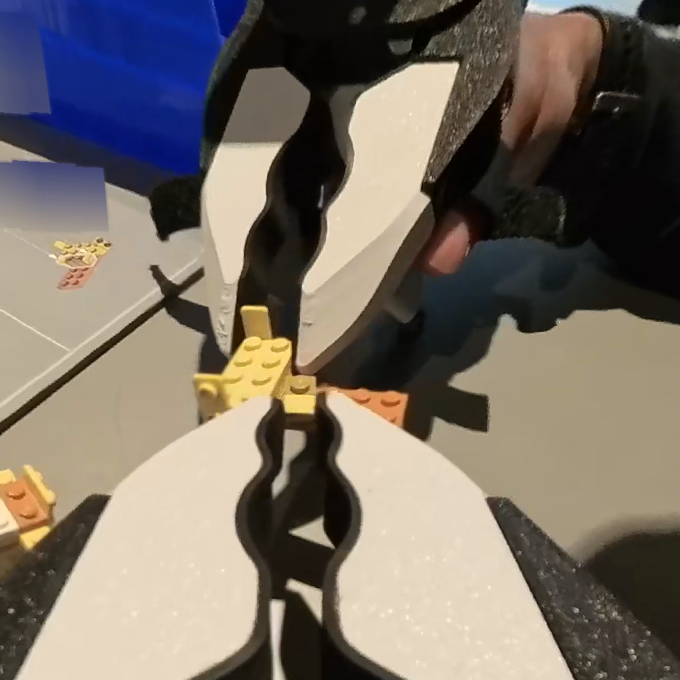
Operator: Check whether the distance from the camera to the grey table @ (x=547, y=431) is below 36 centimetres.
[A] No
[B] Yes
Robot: B
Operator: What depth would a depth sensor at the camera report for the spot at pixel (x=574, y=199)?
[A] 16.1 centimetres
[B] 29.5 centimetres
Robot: B
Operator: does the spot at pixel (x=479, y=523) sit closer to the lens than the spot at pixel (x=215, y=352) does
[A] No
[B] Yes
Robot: B
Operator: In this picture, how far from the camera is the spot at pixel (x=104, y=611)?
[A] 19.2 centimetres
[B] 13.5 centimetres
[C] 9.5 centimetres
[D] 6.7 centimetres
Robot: D
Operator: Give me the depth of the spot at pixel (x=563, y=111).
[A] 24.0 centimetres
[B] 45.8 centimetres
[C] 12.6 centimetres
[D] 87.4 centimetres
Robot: A
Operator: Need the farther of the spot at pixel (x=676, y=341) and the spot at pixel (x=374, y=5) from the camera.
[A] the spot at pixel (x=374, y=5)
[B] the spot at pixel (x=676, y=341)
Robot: B
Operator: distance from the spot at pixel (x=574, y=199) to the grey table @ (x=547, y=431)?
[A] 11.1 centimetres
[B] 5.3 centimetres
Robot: A
